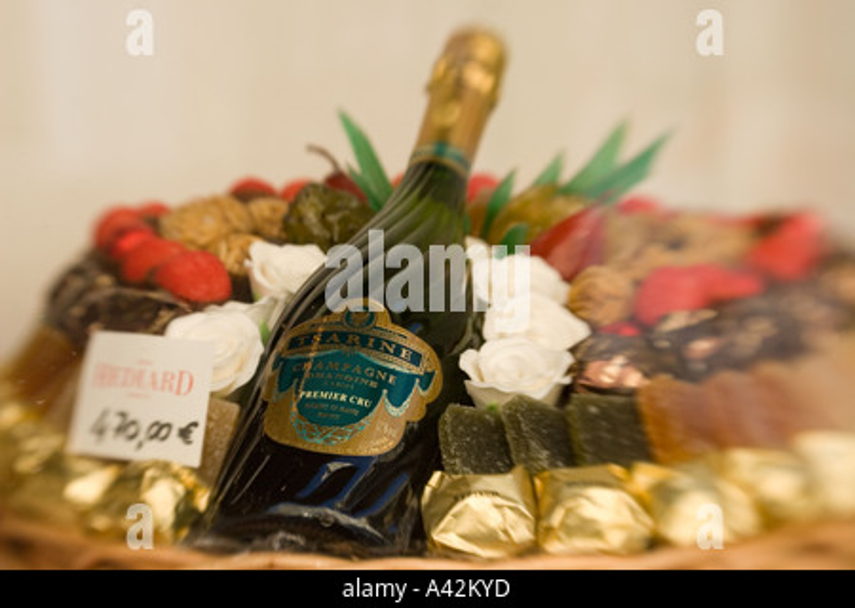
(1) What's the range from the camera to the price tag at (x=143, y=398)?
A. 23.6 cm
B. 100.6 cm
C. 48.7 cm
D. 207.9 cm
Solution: C
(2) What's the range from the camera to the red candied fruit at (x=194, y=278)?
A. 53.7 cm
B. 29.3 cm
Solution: A
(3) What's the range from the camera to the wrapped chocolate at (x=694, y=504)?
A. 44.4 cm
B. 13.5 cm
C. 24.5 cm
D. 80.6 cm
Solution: A
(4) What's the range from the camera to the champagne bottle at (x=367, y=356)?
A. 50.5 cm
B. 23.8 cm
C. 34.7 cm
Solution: A
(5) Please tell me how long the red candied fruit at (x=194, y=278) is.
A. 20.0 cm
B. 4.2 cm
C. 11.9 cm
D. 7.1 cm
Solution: B
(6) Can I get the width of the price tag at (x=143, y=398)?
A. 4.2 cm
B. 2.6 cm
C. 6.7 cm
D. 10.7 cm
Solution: C
